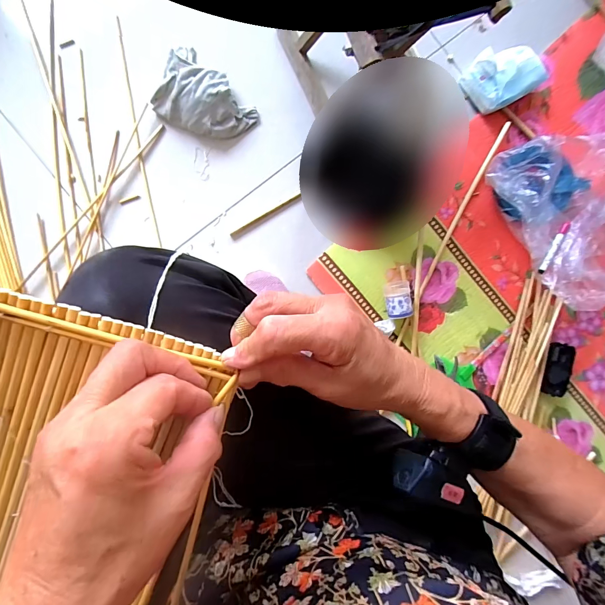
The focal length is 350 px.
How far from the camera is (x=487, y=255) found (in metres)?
0.748

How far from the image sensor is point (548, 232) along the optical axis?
0.694 m

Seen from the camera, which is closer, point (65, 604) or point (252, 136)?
point (65, 604)

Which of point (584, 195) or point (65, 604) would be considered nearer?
point (65, 604)

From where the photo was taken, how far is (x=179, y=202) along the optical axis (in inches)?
27.42

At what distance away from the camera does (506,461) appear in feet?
0.844

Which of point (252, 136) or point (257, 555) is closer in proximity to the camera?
point (257, 555)

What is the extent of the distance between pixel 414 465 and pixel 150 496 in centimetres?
19.0

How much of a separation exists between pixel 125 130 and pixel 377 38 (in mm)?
500

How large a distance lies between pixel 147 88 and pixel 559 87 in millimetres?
873

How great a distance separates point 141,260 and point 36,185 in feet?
2.004

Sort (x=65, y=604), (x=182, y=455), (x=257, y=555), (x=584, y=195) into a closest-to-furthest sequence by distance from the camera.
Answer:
1. (x=65, y=604)
2. (x=182, y=455)
3. (x=257, y=555)
4. (x=584, y=195)

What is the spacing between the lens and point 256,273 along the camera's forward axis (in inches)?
26.94

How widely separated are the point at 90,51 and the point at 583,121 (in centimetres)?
101.8

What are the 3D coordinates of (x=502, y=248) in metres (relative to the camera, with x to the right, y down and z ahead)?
(0.425, -0.115, 0.736)

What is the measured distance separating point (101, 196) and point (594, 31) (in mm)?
1059

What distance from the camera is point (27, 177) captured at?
66.7 centimetres

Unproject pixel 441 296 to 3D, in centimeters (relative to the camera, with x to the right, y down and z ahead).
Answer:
(29.4, -1.2, 73.2)

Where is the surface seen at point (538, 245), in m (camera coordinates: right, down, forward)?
(0.472, -0.115, 0.692)

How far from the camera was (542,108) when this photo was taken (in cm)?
72.8

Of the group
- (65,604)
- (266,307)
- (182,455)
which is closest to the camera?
(65,604)

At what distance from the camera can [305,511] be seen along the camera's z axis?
0.290 metres

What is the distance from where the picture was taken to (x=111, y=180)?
0.684 m
